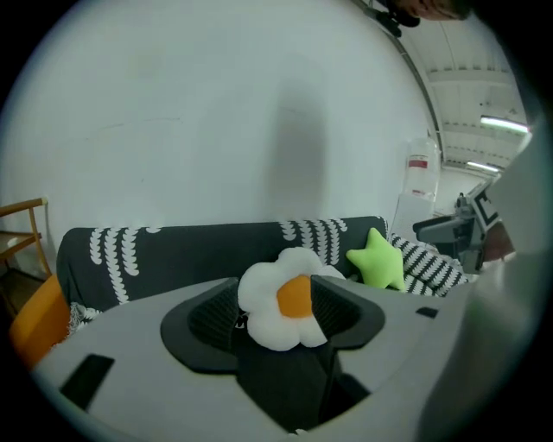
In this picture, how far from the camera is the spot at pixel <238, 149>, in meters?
Measured from the camera, the spot at pixel <238, 149> is 0.327m away.
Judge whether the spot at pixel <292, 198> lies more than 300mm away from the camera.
yes
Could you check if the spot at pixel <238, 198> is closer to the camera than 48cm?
yes
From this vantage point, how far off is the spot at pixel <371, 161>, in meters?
The distance between the lens and the spot at pixel <371, 161> is 0.562m.
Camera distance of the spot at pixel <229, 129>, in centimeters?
From the lens, the spot at pixel <229, 129> is about 30.2cm away.
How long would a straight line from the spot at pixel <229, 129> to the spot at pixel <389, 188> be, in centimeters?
The distance of the spot at pixel <229, 129> from the spot at pixel <389, 188> is about 100.1cm.
